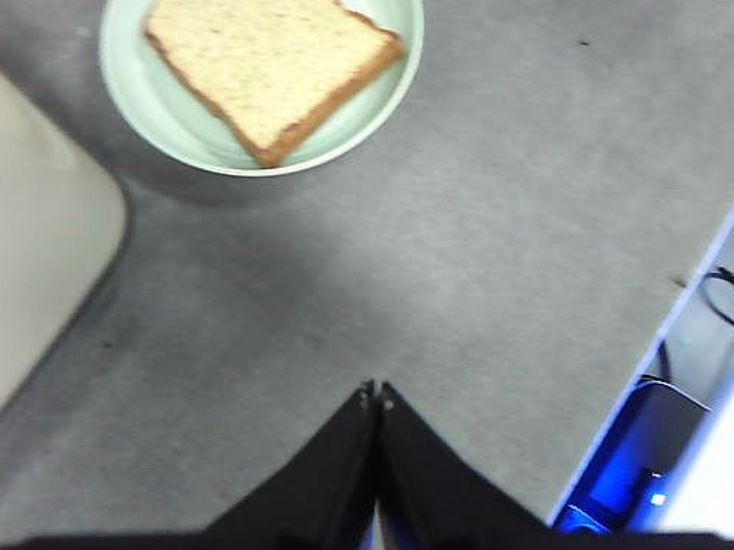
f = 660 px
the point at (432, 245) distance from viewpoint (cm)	38.9
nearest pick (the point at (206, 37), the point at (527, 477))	point at (527, 477)
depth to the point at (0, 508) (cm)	37.8
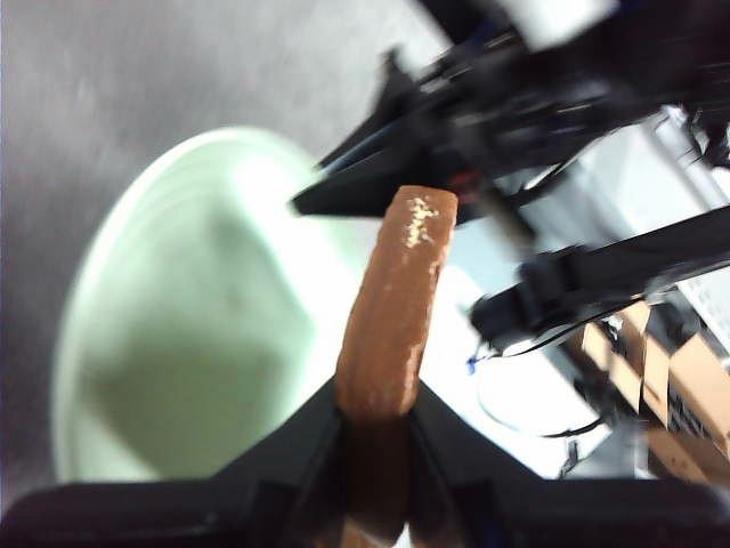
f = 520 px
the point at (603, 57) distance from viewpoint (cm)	24.1
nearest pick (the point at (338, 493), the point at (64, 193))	point at (338, 493)
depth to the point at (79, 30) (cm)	41.3
